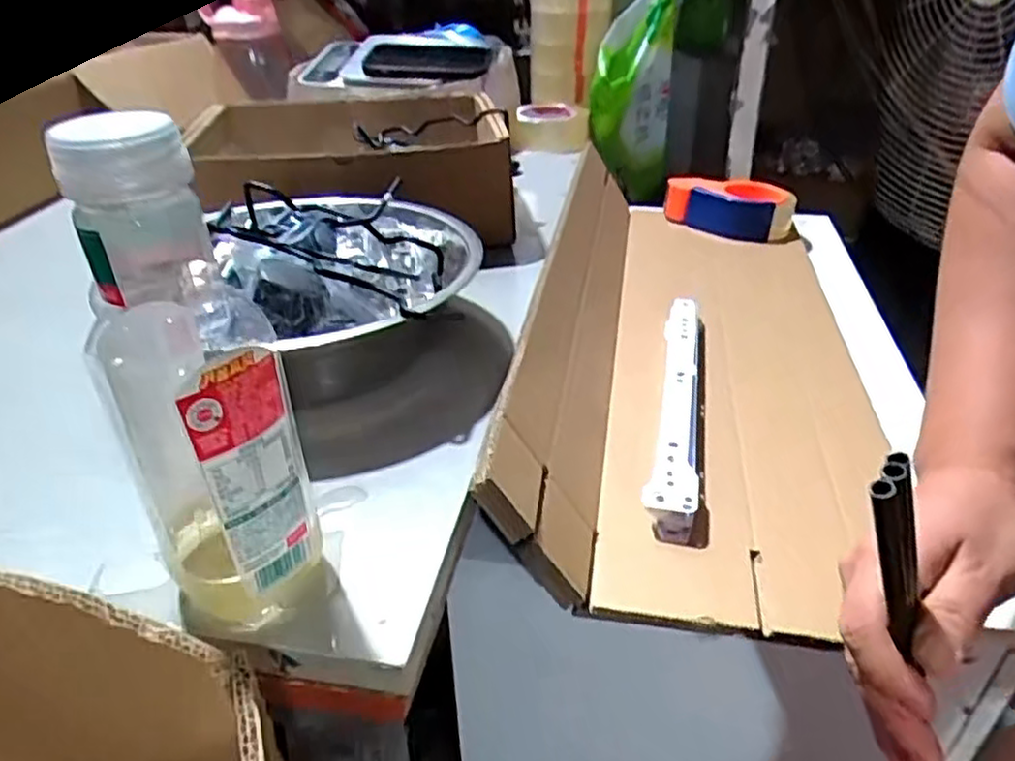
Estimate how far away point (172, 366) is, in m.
0.254
